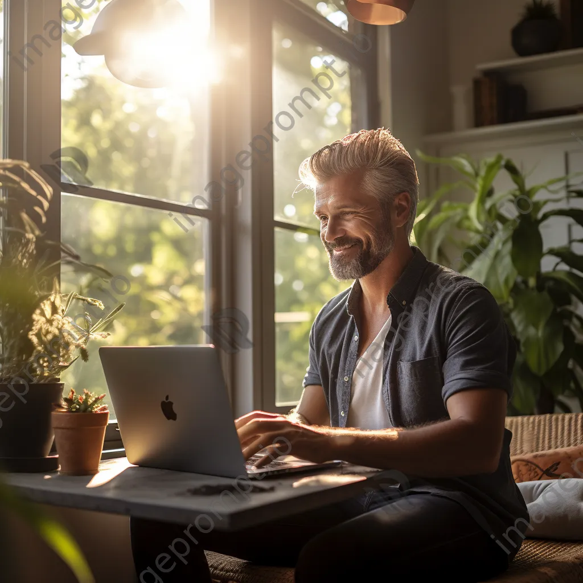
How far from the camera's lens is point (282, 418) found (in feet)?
4.51

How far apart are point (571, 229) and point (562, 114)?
535mm

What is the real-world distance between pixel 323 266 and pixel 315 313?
21 centimetres

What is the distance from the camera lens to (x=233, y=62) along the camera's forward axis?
254 cm

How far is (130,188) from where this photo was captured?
7.18 feet

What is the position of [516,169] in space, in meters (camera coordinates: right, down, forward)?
(0.95, -0.51, 3.10)

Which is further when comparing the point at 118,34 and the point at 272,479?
the point at 118,34

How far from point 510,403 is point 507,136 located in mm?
1345

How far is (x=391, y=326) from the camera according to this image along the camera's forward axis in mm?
1742

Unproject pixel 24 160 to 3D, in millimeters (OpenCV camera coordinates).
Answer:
(-631, -310, 1733)

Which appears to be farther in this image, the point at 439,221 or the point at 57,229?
the point at 439,221

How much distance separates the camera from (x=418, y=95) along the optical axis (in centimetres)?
370

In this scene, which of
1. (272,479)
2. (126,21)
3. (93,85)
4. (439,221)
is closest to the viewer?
(272,479)

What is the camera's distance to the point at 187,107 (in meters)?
2.47

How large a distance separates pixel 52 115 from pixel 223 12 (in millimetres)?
937

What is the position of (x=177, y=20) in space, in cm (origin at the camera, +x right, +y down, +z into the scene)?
(-27, -64, 174)

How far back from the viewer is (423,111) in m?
3.75

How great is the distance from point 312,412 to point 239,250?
831mm

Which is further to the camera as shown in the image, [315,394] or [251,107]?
[251,107]

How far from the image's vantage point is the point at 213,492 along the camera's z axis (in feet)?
3.70

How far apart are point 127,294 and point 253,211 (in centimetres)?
58

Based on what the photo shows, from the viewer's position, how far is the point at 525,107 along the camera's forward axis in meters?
3.63

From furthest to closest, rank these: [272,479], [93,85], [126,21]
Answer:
[93,85] > [126,21] > [272,479]
